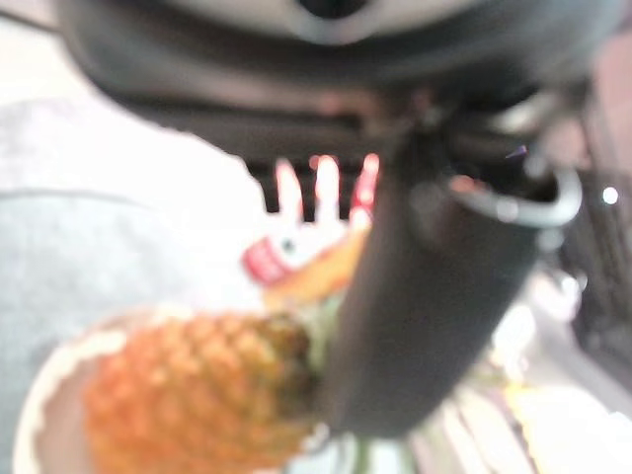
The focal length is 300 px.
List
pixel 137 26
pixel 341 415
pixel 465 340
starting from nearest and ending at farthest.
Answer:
pixel 137 26
pixel 465 340
pixel 341 415

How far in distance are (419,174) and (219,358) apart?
0.11 meters

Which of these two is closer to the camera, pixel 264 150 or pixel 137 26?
pixel 137 26

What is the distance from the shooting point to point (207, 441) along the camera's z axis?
11.9 centimetres

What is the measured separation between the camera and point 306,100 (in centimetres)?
4.8

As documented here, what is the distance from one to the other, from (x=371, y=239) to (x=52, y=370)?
15.5cm

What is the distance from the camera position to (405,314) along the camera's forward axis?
6.3 centimetres

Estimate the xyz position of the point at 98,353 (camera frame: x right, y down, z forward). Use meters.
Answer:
(-0.105, 0.047, 0.137)

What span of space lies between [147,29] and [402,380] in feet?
0.28

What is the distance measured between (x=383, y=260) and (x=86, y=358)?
0.15 meters

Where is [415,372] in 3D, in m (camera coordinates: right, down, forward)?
(0.021, 0.030, 0.074)

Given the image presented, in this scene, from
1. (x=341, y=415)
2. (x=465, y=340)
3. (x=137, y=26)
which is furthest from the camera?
(x=341, y=415)

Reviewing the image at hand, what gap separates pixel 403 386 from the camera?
7.9 centimetres

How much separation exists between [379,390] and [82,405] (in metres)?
0.12

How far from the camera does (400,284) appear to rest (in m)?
0.06

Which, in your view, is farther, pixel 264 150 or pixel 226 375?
pixel 226 375

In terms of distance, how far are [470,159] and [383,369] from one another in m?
0.05

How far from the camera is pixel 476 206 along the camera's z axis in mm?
45

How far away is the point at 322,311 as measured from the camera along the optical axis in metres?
0.13

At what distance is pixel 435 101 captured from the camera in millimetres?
48

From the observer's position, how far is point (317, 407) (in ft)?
0.38

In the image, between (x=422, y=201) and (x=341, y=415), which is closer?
(x=422, y=201)

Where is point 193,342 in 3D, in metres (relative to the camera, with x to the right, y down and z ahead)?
(-0.058, 0.039, 0.128)
